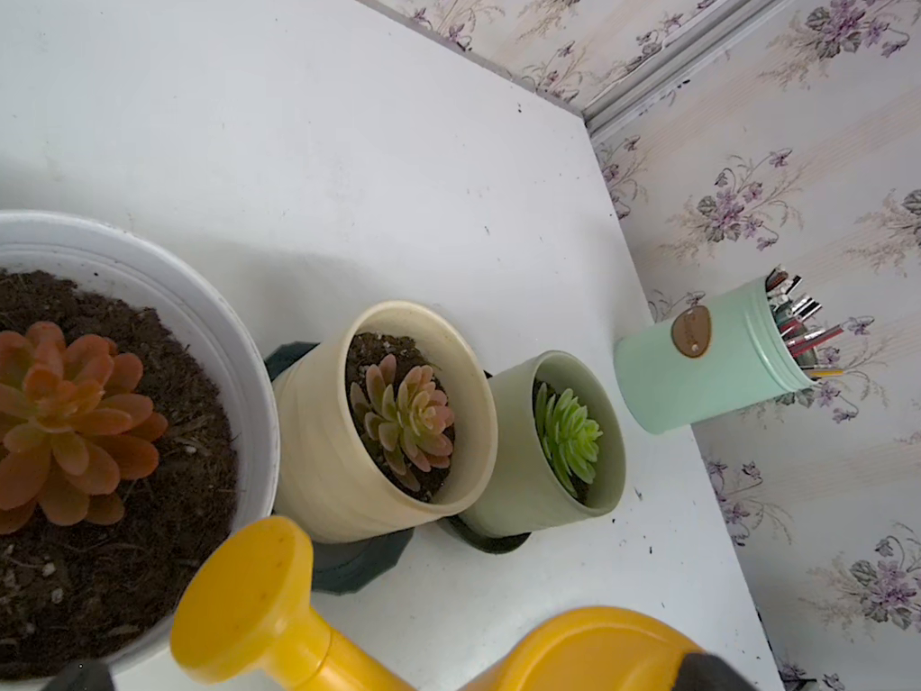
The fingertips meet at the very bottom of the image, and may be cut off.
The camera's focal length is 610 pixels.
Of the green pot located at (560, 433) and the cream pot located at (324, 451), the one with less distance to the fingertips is the cream pot.
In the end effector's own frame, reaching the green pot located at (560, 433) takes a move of 0.101 metres right, 0.132 metres down and 0.255 metres forward.
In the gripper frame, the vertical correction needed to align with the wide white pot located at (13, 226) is 0.034 metres up.
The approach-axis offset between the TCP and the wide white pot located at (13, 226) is 0.120 metres.
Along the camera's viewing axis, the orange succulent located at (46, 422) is 0.174 metres out.
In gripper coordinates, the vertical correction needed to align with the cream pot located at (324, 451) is 0.076 metres down.
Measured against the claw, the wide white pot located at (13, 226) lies left.
